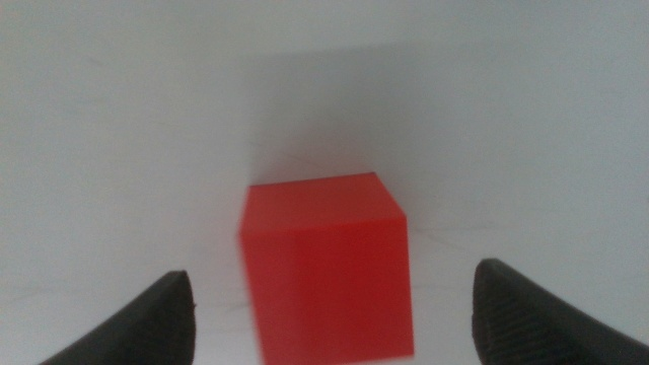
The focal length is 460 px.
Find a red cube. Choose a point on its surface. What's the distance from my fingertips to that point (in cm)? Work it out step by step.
Where the fingertips would meet: at (339, 302), depth ≈ 11.9 cm
Red cube: at (322, 233), depth ≈ 13.5 cm
Ahead = object depth - fingertip depth = 13.5 - 11.9 = 1.6 cm
Right of the fingertips ≈ -0.4 cm
Down from the fingertips ≈ -1.6 cm
Straight-line distance = √(ahead² + right² + down²) = √(1.6² + (-0.4)² + (-1.6)²) = 2.3 cm
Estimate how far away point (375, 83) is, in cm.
16.9
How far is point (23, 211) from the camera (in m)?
0.165
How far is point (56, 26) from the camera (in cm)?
15.0
